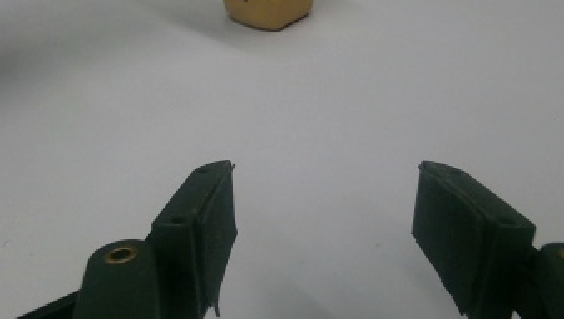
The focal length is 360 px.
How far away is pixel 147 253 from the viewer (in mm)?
69

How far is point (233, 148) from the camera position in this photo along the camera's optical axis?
209 mm

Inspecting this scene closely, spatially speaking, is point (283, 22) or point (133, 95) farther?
point (283, 22)

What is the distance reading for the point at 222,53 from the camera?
29.6 cm

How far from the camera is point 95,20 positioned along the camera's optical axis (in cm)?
37.4

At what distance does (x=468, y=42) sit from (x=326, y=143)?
15.3 centimetres

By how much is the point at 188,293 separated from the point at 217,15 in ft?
1.076

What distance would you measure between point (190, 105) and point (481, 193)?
0.202 m

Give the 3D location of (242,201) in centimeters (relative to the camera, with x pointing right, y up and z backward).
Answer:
(-2.0, -2.1, -17.9)

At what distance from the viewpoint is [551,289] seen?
59 millimetres

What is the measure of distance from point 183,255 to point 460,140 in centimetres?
17.1

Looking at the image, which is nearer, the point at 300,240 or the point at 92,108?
the point at 300,240

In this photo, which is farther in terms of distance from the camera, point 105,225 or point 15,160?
point 15,160

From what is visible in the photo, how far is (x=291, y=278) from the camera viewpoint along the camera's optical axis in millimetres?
146

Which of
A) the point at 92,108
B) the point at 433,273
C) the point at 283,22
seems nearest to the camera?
the point at 433,273

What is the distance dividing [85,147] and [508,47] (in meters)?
0.295

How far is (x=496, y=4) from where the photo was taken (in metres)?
0.311

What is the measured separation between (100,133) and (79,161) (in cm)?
2.6

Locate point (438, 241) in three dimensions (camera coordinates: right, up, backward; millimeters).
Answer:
(39, -21, -88)

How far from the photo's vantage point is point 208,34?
32.6cm

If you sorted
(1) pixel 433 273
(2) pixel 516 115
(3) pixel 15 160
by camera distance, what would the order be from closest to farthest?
(1) pixel 433 273 → (2) pixel 516 115 → (3) pixel 15 160

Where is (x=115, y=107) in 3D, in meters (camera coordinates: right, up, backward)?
(-0.115, 0.036, -0.254)

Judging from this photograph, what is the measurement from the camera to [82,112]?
9.99 inches
